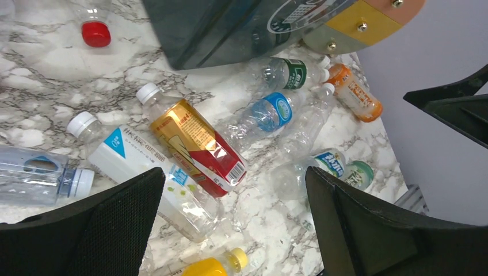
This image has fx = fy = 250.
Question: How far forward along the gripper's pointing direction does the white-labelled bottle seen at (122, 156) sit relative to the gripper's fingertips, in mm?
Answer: about 84 millimeters

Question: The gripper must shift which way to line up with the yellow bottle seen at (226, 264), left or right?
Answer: left

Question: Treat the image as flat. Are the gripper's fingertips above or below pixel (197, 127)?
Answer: below

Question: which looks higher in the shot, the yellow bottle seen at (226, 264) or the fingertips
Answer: the fingertips

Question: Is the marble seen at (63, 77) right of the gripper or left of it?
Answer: left

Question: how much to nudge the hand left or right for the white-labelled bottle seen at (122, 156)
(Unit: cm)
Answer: 13 centimeters left

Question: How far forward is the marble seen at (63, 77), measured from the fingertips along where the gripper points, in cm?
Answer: about 19 centimeters

